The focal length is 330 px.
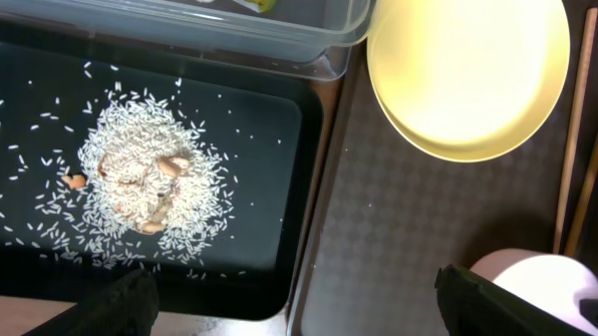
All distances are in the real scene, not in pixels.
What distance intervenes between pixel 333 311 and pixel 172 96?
0.776ft

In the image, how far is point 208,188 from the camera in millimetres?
272

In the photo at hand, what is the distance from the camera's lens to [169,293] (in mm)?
272

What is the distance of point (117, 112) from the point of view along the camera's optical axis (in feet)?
0.840

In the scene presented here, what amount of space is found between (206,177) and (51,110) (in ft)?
0.423

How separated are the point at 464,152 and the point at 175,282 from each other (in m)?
0.278

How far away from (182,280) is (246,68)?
0.613 feet

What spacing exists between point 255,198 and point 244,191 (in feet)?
0.037

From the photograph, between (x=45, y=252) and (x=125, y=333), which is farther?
(x=45, y=252)

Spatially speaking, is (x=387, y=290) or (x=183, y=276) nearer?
(x=183, y=276)

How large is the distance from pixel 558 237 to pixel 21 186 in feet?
1.596

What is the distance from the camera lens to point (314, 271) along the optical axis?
29.5cm

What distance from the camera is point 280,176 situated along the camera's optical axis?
281 mm

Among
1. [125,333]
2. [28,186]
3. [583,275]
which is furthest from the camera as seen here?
[583,275]

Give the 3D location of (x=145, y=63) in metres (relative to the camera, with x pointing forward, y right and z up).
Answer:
(0.254, -0.121, 0.082)

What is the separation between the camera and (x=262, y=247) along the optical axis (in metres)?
0.286

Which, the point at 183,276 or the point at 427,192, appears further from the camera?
the point at 427,192

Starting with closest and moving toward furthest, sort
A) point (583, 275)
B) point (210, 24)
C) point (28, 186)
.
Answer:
point (210, 24) < point (28, 186) < point (583, 275)

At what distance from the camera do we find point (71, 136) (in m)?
0.253

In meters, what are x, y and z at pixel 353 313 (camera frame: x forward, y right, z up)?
(0.304, 0.051, -0.136)

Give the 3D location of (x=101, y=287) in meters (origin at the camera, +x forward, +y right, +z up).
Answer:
(0.264, -0.163, -0.098)

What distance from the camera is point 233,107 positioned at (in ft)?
0.884

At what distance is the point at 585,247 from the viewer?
0.331 m
